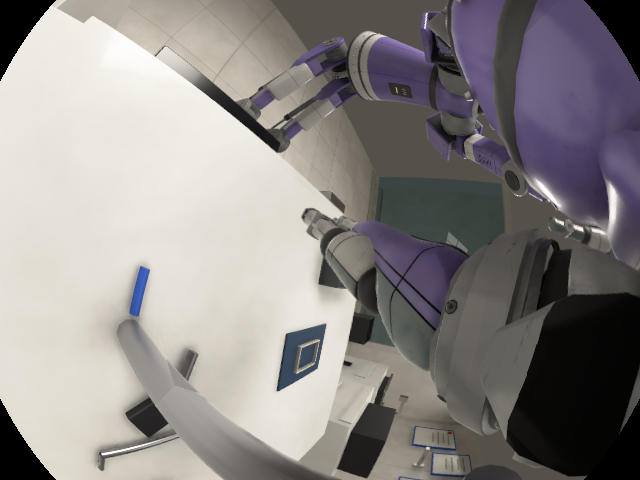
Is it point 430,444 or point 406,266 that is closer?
point 406,266

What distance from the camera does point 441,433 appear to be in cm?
205.4

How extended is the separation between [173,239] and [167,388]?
0.133m

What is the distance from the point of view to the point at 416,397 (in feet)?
9.086

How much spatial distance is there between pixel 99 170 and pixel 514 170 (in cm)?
67.7

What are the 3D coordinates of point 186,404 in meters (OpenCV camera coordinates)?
(-0.063, 0.077, 0.066)

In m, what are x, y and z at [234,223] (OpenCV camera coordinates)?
(-0.097, -0.019, 0.231)

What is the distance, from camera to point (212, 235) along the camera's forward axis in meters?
0.205

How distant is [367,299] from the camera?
3.39 inches

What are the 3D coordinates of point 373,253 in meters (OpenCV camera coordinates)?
(0.024, 0.006, 0.095)

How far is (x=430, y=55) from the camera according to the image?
32.1 centimetres

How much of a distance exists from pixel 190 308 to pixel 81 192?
15.0 centimetres

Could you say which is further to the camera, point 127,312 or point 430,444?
point 430,444

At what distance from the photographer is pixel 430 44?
0.313 metres

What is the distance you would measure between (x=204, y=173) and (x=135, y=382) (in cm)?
22.0

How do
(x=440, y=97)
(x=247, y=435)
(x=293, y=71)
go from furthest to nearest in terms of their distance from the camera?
(x=293, y=71) > (x=440, y=97) > (x=247, y=435)

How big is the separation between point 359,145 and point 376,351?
11.349 feet

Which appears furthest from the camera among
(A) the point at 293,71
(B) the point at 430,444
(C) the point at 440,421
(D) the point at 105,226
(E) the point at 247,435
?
(C) the point at 440,421

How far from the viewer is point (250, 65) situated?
109.8 cm

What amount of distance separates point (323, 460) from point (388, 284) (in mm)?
1522

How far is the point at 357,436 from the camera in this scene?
871 mm

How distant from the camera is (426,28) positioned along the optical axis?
0.261m

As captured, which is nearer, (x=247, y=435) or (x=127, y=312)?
(x=247, y=435)
